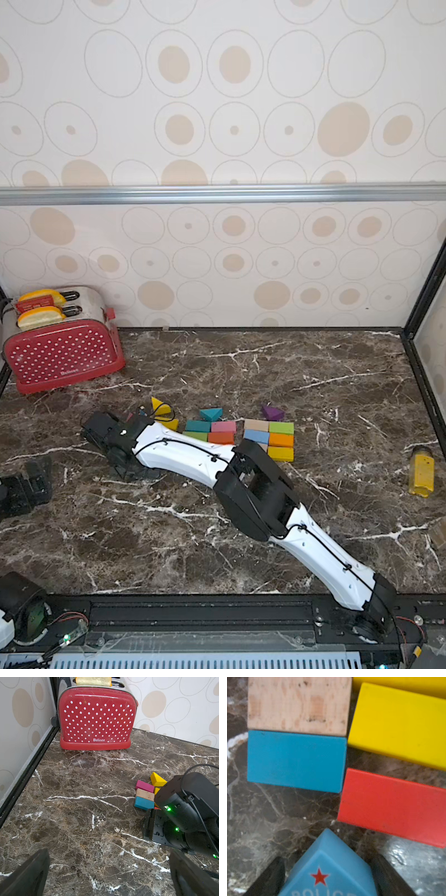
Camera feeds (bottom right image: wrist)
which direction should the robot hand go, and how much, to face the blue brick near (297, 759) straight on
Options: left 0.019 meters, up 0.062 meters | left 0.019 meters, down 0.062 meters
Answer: left 0.019 meters, up 0.062 meters
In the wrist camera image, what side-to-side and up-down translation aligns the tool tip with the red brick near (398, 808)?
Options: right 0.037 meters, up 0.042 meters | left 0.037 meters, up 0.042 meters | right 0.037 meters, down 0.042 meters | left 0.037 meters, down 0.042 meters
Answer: right 0.037 meters, up 0.042 meters
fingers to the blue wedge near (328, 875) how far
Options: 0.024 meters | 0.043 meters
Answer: 0.024 meters
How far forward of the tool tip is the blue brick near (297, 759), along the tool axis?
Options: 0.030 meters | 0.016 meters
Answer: 0.016 meters
